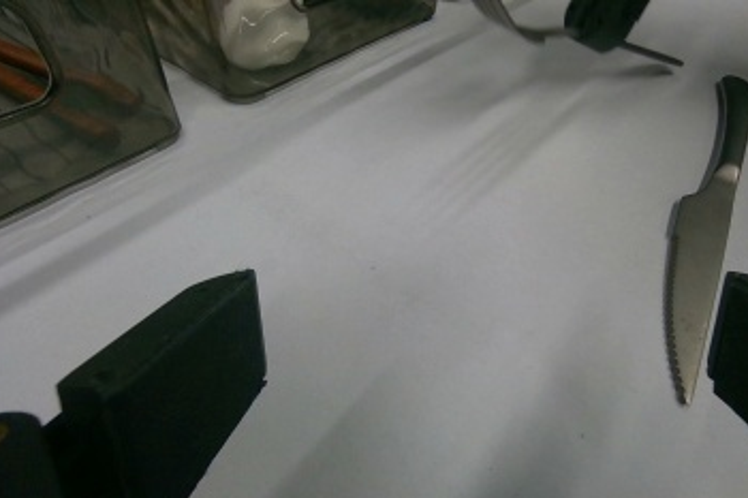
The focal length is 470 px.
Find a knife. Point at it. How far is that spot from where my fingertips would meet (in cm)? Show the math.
Where the fingertips would meet: at (484, 287), depth ≈ 11.4 cm
Knife: at (704, 208), depth ≈ 19.5 cm
Forward = object depth - fingertip depth = 19.5 - 11.4 = 8.1 cm
Right of the fingertips ≈ 10.0 cm
Down from the fingertips ≈ -2.8 cm
Distance = √(forward² + right² + down²) = √(8.1² + 10.0² + (-2.8)²) = 13.2 cm
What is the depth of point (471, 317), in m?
0.15
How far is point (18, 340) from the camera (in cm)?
12.4
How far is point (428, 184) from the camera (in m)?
0.19
